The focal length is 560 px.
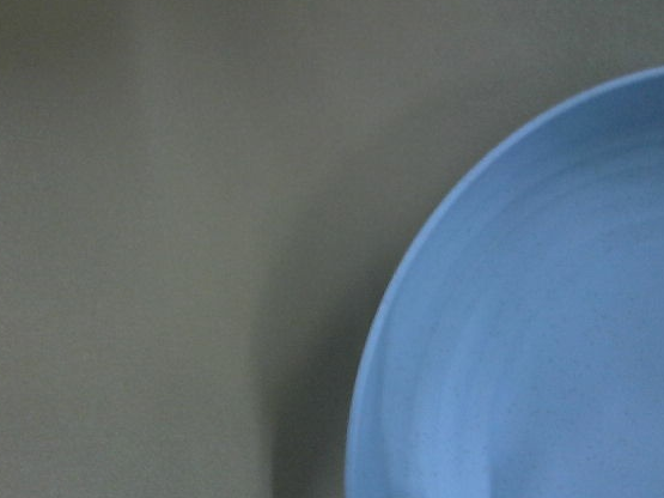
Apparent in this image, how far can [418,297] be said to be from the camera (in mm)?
158

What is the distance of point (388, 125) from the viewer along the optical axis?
0.179m

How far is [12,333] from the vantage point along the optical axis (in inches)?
6.52

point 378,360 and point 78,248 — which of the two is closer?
point 378,360

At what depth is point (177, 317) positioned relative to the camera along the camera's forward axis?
0.554 feet

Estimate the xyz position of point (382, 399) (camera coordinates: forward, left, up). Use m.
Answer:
(0.156, -0.014, -0.042)

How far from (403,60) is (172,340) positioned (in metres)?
0.115

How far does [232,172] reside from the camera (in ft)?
0.574

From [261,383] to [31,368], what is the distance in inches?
2.71

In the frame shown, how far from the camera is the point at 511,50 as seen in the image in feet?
0.605

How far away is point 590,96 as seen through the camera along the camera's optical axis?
0.153 m

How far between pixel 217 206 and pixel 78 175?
0.044 meters

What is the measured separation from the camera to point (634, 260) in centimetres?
17.4

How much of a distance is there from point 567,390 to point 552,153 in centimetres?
7.1

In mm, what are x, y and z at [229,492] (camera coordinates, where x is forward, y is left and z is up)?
(164, 31, -72)

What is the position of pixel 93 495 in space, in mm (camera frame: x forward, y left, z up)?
(161, 70, -73)

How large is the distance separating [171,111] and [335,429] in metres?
0.111

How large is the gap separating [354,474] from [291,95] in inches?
4.52

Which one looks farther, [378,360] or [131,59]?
[131,59]

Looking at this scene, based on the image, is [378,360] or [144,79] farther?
[144,79]

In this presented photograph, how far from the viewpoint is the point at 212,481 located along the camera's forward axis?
0.537 ft
